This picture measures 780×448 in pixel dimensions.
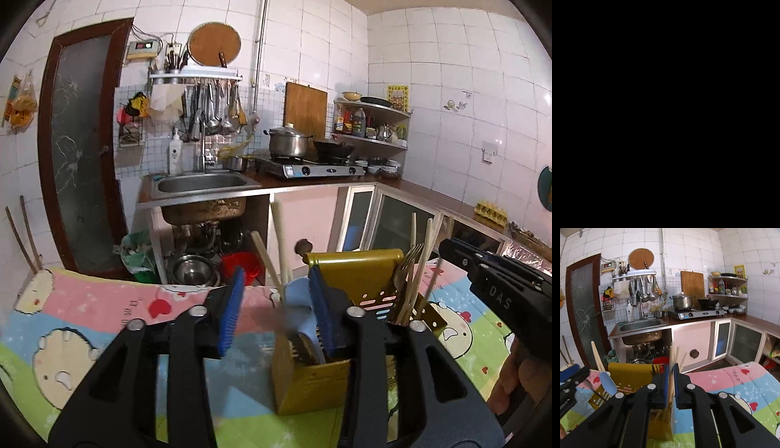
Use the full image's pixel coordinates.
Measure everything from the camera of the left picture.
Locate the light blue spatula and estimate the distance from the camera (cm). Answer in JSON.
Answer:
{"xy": [297, 297], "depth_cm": 16.1}

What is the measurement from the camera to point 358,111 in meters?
1.677

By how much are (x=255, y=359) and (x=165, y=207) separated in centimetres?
86.7

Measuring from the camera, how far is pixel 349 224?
4.881 ft

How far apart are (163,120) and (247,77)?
65.3 cm

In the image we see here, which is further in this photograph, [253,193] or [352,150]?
[352,150]

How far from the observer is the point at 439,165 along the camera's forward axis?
1431 millimetres

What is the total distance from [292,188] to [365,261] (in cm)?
90.4

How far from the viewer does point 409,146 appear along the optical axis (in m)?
1.660

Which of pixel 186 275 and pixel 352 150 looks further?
pixel 352 150

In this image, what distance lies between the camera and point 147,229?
1290 mm

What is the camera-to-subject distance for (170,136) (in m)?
1.161

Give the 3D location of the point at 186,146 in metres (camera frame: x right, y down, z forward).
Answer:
(-0.567, -0.470, 1.218)

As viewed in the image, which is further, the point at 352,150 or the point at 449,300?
the point at 352,150

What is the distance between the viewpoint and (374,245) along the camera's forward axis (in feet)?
5.248

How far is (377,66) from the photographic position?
66.10 inches

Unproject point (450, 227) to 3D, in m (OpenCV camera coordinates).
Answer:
(1.162, 0.050, 1.068)

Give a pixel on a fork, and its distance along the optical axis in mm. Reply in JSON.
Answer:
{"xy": [408, 262], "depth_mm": 184}

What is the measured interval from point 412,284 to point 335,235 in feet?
4.414
